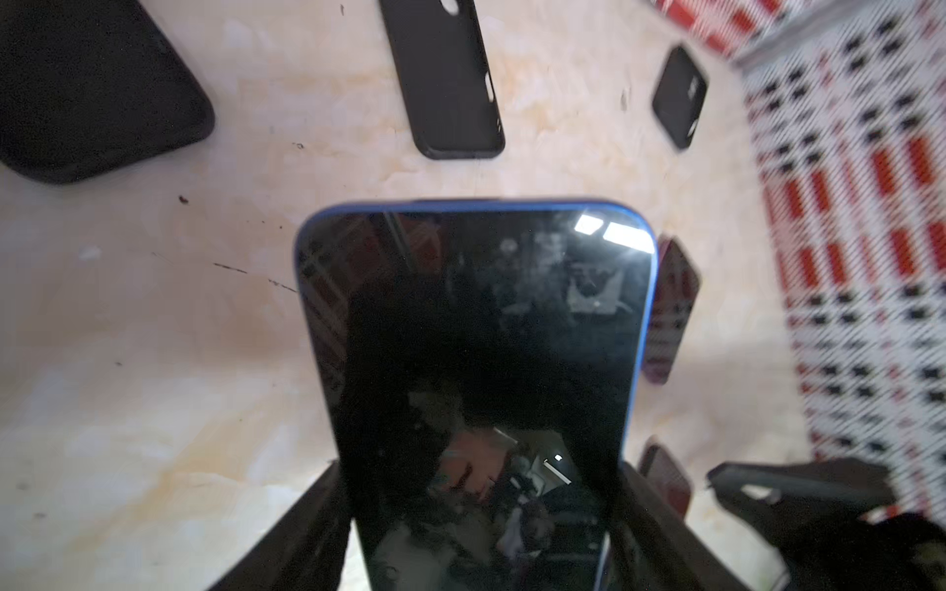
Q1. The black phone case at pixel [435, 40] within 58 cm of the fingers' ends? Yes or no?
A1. Yes.

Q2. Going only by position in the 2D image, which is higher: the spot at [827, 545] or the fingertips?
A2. The fingertips.

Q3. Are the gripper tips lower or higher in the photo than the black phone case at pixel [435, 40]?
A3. Lower.

